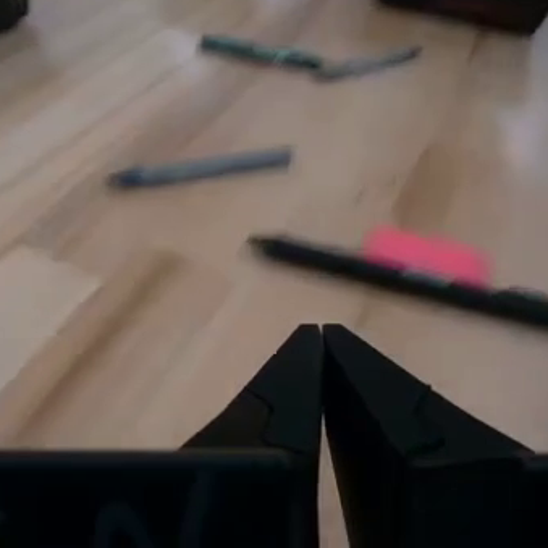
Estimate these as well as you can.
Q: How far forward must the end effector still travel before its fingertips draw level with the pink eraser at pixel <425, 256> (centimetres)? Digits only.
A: 10.7
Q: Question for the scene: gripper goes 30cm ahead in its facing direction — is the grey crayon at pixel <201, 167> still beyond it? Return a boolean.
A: false
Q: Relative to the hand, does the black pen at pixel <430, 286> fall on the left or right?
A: right
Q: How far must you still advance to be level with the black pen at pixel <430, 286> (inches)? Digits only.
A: 3.7
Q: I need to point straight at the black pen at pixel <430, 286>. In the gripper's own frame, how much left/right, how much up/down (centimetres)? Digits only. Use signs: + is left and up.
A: -4.9, -2.4
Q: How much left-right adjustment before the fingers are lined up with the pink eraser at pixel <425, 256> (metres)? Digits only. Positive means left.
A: -0.050
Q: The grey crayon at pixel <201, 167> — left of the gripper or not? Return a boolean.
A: true
